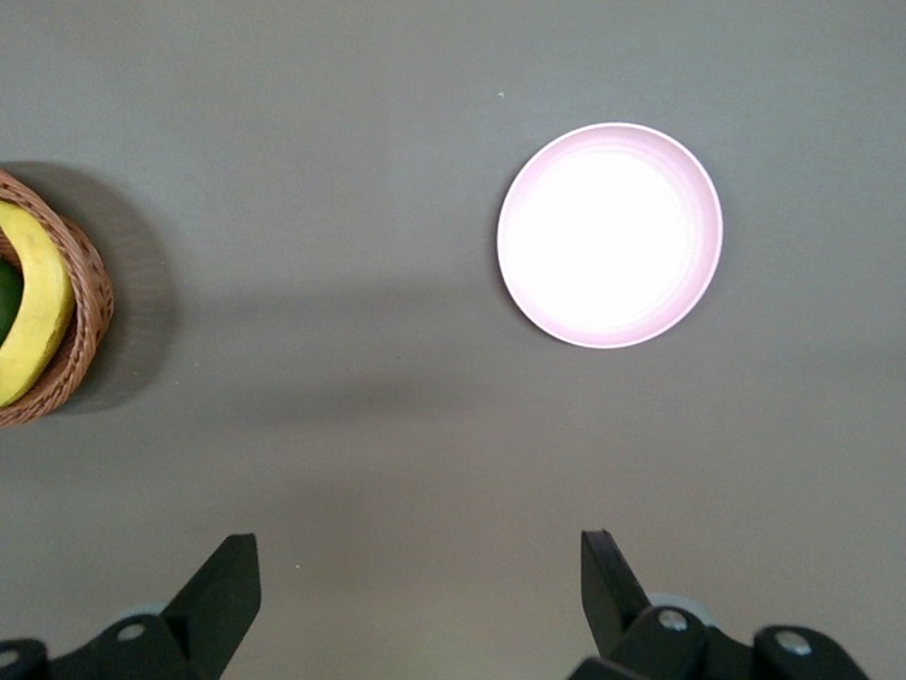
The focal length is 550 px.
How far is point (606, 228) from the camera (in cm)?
49.5
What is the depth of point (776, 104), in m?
0.472
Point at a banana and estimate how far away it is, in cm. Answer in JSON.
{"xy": [33, 340], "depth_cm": 49.2}
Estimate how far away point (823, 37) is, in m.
0.459
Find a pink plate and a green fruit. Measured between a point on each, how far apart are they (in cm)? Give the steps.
Pink plate: at (612, 227), depth ≈ 49.4 cm
Green fruit: at (10, 282), depth ≈ 49.3 cm
Difference in the image plane ≈ 54.8 cm
Depth difference = 49.4 - 49.3 = 0.1 cm
Total distance = √(difference in the image plane² + depth difference²) = √(54.8² + 0.1²) = 54.8 cm
